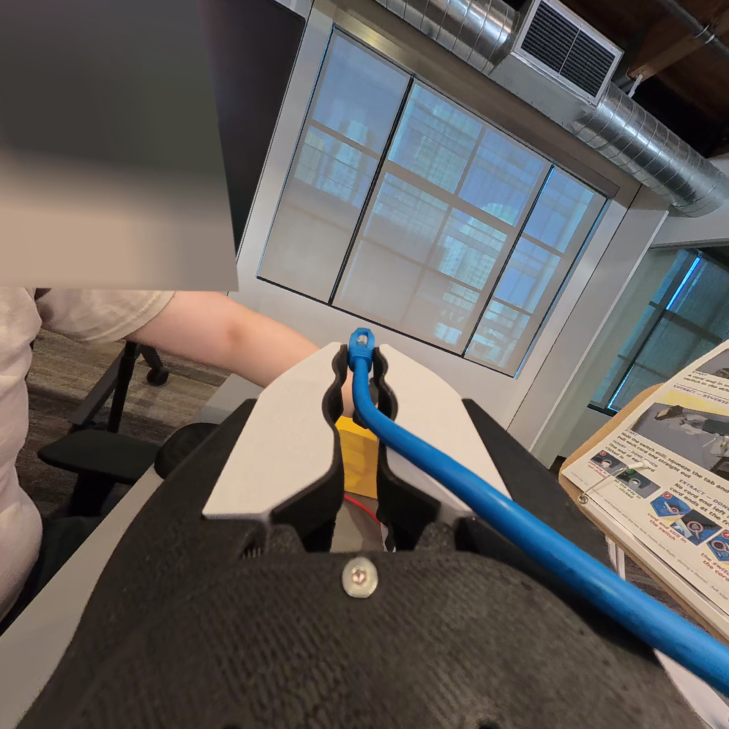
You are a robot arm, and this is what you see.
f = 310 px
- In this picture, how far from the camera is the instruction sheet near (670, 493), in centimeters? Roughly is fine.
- Looks like 36cm.
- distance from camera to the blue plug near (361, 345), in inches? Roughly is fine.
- About 5in from the camera.
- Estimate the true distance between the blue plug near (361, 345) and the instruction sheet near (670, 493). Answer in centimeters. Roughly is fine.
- Approximately 46cm.
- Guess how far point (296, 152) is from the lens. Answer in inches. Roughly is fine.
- I'd estimate 102in.
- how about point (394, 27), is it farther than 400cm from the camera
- No.
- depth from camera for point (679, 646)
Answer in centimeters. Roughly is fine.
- I'd estimate 4cm.
